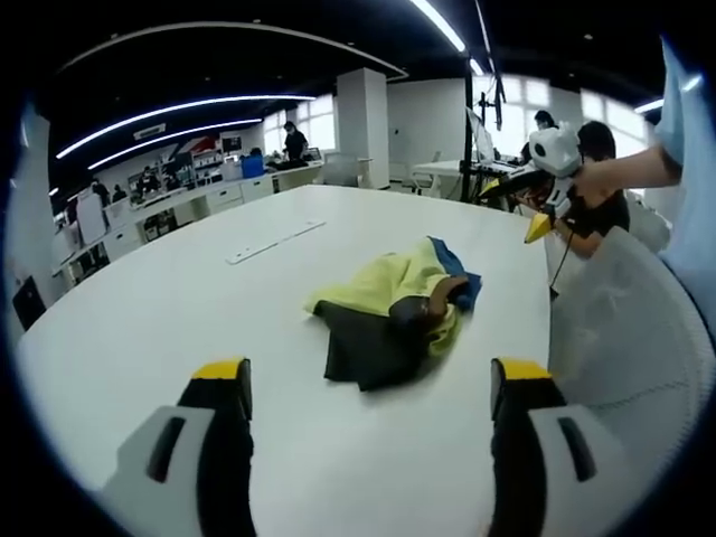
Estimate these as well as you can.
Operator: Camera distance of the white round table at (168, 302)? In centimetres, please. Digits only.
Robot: 32.4
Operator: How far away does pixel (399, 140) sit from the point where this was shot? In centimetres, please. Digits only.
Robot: 481.6
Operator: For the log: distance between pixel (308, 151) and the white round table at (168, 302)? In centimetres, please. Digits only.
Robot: 443.2
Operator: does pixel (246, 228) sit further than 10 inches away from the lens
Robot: yes
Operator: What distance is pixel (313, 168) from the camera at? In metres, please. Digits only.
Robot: 2.857
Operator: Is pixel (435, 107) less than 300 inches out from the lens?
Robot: yes
